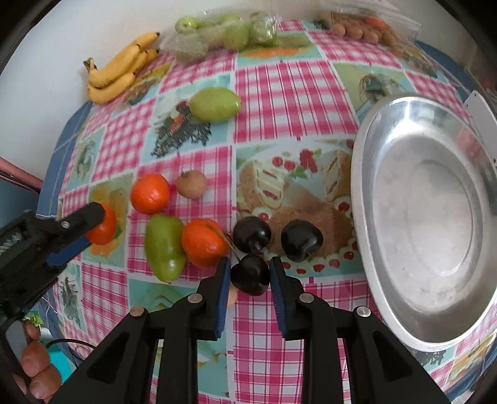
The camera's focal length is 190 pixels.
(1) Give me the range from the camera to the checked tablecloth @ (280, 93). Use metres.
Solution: approx. 0.176m
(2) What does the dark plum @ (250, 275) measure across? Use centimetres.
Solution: approx. 2.5cm
